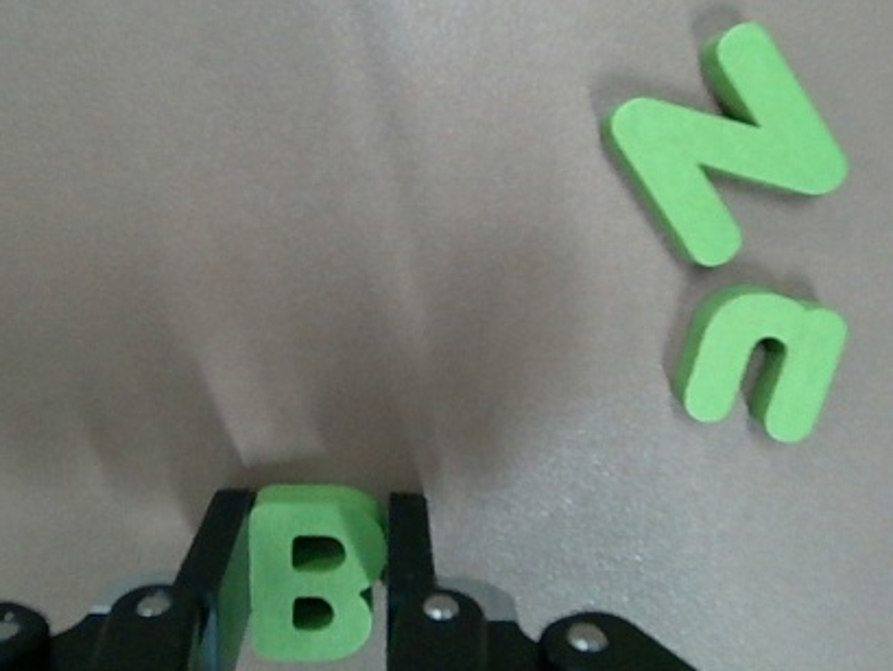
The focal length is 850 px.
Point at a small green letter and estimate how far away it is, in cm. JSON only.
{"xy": [745, 315], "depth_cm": 14.3}
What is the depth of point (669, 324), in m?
0.151
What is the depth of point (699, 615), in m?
0.159
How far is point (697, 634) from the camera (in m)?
0.160
